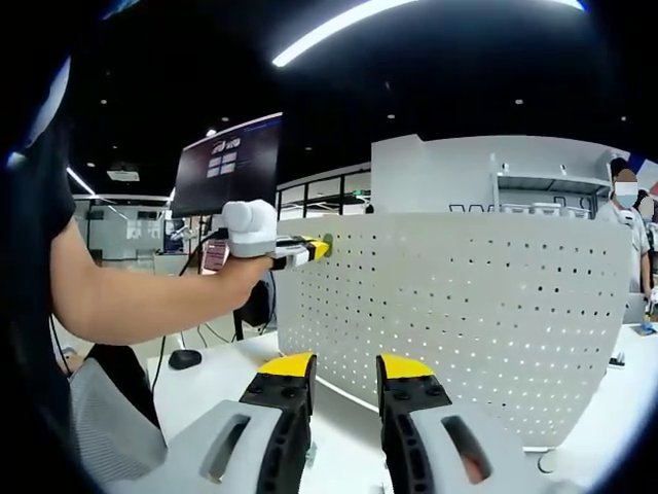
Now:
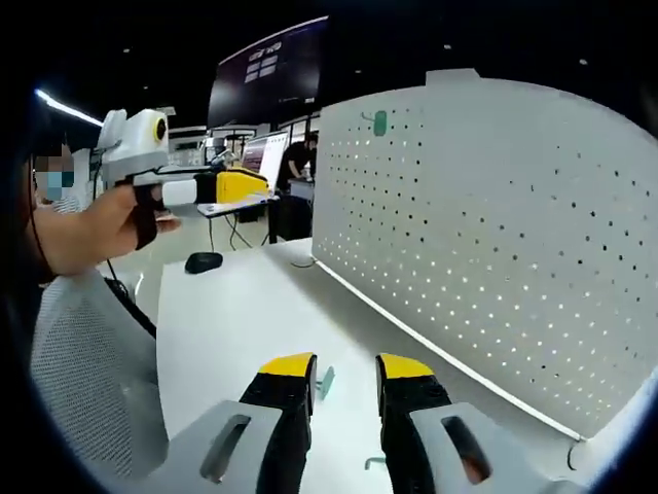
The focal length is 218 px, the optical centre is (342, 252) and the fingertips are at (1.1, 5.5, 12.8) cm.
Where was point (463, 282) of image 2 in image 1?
[422, 346]
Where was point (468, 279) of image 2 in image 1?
[426, 343]
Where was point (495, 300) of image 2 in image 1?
[453, 354]
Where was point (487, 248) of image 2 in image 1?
[439, 315]
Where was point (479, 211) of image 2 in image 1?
[428, 288]
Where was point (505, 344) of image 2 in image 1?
[471, 385]
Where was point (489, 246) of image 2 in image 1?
[440, 314]
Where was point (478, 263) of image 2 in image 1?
[433, 331]
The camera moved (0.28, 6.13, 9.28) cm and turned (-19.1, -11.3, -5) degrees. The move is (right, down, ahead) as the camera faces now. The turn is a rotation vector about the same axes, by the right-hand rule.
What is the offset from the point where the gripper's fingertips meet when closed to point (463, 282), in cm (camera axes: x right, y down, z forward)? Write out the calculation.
Same point in image 1: (422, 346)
Lens distortion: too large to triangulate
Estimated depth ≈ 24.1 cm
Right of the camera ≈ 15.1 cm
Down from the camera ≈ 3.7 cm
Offset = (right, down, depth) - fingertips = (15.1, 3.7, 24.1) - (1.1, 5.5, 12.8) = (14.0, -1.8, 11.3) cm
If I closed now, would that point be between the fingertips? no
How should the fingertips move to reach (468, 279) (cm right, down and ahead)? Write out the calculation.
Same point in image 1: (426, 343)
Lens distortion: too large to triangulate
Estimated depth ≈ 23.4 cm
Right of the camera ≈ 15.5 cm
Down from the camera ≈ 3.3 cm
Offset = (right, down, depth) - fingertips = (15.5, 3.3, 23.4) - (1.1, 5.5, 12.8) = (14.4, -2.2, 10.6) cm
If I closed now, would that point be between the fingertips? no
